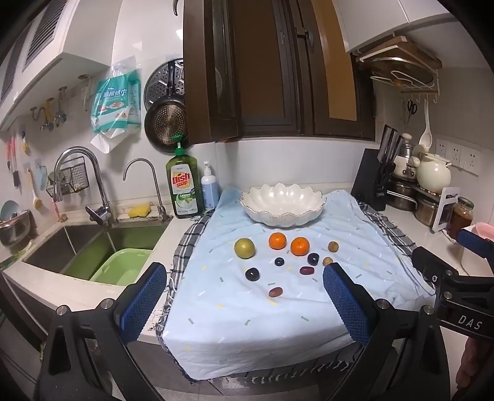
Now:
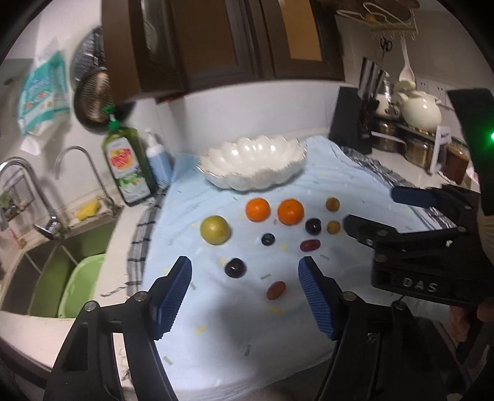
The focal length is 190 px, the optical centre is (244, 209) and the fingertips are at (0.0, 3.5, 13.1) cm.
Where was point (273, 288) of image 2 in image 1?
[274, 290]
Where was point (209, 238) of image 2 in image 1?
[239, 253]
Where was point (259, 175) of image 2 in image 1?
[284, 217]
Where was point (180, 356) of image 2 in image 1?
[201, 319]
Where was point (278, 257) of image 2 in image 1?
[283, 274]
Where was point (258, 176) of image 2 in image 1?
[283, 217]
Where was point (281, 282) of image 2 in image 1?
[280, 288]
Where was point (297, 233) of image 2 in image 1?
[301, 261]
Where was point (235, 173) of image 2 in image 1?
[267, 212]
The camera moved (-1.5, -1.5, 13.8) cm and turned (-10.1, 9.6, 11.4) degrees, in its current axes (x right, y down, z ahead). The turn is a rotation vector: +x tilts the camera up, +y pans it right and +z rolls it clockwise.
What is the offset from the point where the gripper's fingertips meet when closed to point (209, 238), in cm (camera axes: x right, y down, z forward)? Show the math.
Same point in image 1: (239, 253)
Lens distortion: too large to triangulate
Depth by eye ≈ 29.7 cm
Right of the camera = (x - centre x) * depth / focal length = (209 - 244) * 29.7 / 190 = -5.5 cm
Down from the camera = (y - centre y) * depth / focal length = (238 - 209) * 29.7 / 190 = 4.5 cm
Offset = (right, down, depth) - fingertips = (-5.5, 4.5, 29.7) - (0.0, 3.5, 13.1) = (-5.5, 1.0, 16.6) cm
If I closed now, would that point be between the fingertips? no
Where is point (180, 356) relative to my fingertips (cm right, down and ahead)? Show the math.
Same point in image 1: (201, 319)
Lens distortion: too large to triangulate
Depth by eye ≈ 16.3 cm
Right of the camera ≈ -7.5 cm
Down from the camera ≈ 17.1 cm
Offset = (right, down, depth) - fingertips = (-7.5, 17.1, 16.3) - (0.0, 3.5, 13.1) = (-7.5, 13.6, 3.2) cm
If I closed now, would that point be between the fingertips? no
